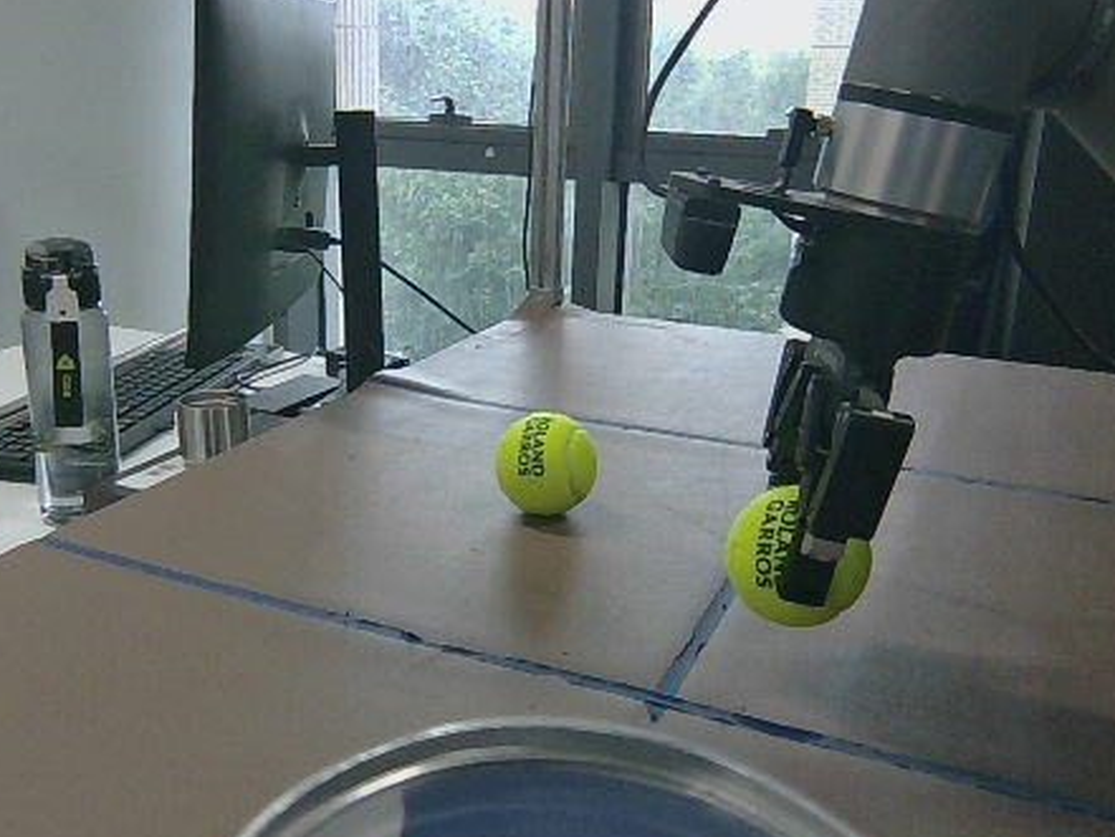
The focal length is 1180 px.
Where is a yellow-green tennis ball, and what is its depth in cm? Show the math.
Position in the image: (544, 453)
Edge pixels: (496, 464), (597, 464)
Size in pixels = 597 - 496 = 101 px
True size ≈ 6.7 cm
Depth = focal length * true size / size in pixels = 1180 * 6.7 / 101 = 78.3 cm
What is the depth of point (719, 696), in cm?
57.3
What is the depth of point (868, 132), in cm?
48.2
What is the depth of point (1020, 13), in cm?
45.7
